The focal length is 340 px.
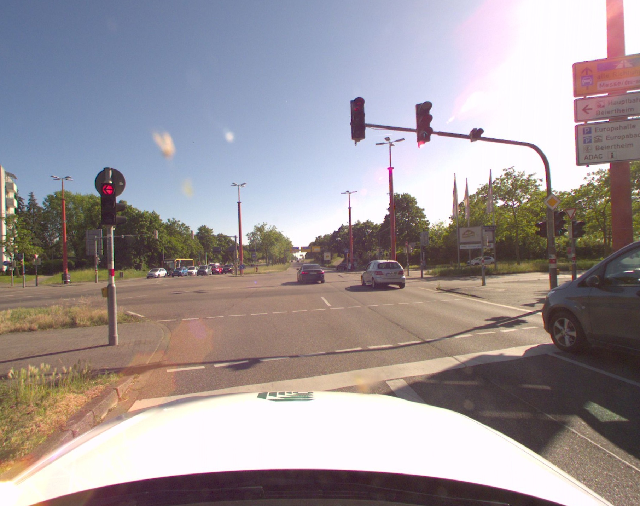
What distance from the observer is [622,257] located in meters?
5.43

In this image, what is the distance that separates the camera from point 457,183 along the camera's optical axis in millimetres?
36677

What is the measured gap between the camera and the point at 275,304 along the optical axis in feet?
41.7

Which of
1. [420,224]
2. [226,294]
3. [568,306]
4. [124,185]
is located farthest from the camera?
[420,224]

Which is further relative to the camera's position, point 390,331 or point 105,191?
point 390,331

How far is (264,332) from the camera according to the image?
25.6ft

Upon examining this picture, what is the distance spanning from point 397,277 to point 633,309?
14.2 metres

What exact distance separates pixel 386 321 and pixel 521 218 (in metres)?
37.7

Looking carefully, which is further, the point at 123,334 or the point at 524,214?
the point at 524,214

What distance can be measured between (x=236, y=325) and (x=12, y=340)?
497cm

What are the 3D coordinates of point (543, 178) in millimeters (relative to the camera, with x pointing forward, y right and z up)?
(37668, 22172, 7355)

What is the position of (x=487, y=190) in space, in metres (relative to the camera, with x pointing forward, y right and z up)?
(41.44, 18.51, 6.92)

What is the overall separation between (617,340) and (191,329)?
7.87 m

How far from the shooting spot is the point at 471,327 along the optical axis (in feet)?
27.4

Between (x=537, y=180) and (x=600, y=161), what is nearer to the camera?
(x=600, y=161)

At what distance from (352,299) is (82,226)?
77712mm

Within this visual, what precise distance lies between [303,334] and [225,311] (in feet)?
15.0

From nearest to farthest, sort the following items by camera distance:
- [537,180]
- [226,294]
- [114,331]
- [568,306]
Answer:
[568,306] → [114,331] → [226,294] → [537,180]

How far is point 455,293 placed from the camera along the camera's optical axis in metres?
16.8

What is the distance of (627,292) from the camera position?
518 centimetres

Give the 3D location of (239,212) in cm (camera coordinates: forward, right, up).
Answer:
(4737, -1161, 561)

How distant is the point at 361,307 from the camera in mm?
11861

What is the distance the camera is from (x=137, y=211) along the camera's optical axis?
6226 centimetres
